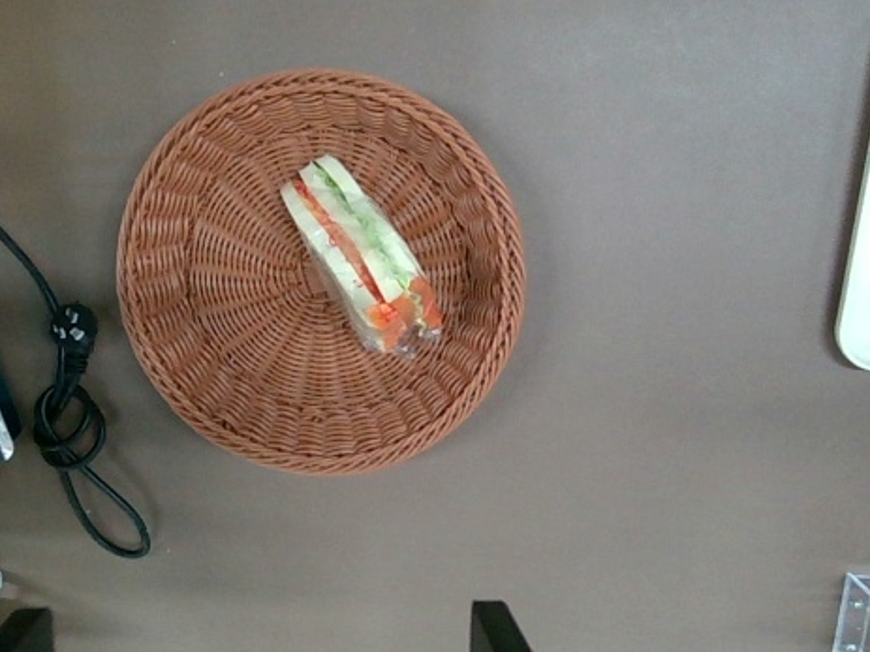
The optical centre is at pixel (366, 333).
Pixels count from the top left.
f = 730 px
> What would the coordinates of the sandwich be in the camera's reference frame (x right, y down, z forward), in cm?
(-0.3, -5.0, 46.2)
